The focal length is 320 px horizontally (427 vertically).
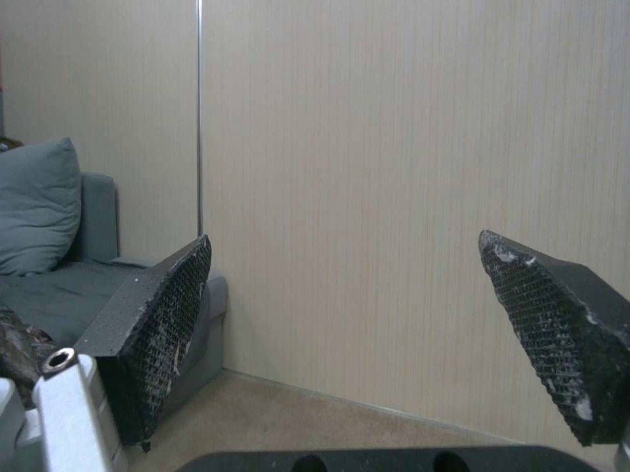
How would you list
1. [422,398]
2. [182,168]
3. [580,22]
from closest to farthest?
[580,22] → [422,398] → [182,168]

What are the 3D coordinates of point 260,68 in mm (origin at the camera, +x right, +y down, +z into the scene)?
(-156, -363, 912)

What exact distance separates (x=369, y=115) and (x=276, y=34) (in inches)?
12.41

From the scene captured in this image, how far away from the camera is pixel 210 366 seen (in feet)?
3.395

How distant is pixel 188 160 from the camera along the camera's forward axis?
107.5 centimetres

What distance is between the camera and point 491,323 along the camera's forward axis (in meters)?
0.751

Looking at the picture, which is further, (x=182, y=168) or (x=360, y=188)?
(x=182, y=168)

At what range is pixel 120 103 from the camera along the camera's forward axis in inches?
45.27

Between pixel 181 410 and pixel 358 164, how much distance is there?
713 mm

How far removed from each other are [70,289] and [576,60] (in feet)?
4.064

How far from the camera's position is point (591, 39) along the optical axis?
2.058 feet

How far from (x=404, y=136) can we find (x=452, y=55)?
6.56 inches

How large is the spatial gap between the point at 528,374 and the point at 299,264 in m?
0.612

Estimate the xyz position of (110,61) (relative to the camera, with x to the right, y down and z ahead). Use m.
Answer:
(-0.732, -0.472, 1.135)

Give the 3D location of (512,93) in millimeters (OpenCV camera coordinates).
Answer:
(428, -235, 688)

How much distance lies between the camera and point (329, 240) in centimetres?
90.2

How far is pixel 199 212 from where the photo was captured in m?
1.082

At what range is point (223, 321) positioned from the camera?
1087 mm

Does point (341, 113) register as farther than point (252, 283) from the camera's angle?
No

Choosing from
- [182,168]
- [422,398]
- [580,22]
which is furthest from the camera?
[182,168]

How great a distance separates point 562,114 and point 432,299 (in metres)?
0.408

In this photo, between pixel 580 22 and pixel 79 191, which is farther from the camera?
pixel 79 191

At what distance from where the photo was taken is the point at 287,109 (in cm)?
89.6
